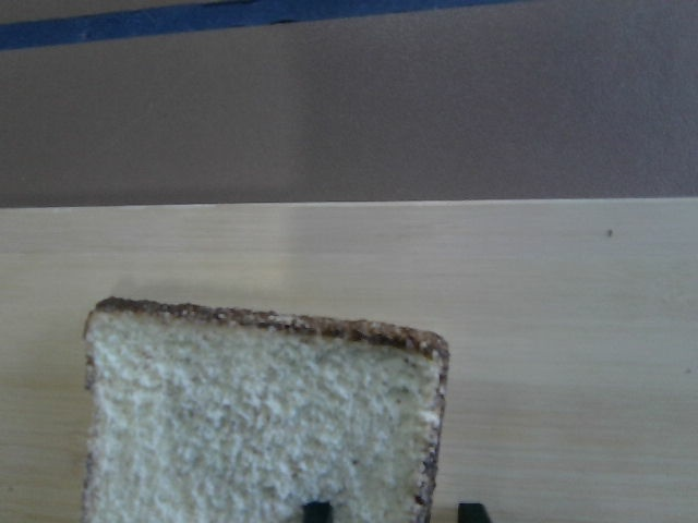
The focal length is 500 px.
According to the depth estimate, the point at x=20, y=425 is 0.172 m from the camera.
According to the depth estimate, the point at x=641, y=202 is 0.148 m from the camera.
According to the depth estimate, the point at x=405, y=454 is 0.141 m from the camera.
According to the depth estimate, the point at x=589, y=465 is 0.146 m from the camera.
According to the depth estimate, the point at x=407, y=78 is 0.169 m from the camera.
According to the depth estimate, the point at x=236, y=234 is 0.163 m from the camera.
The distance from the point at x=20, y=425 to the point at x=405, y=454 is 0.132 m.
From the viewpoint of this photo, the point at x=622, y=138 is 0.159 m away.
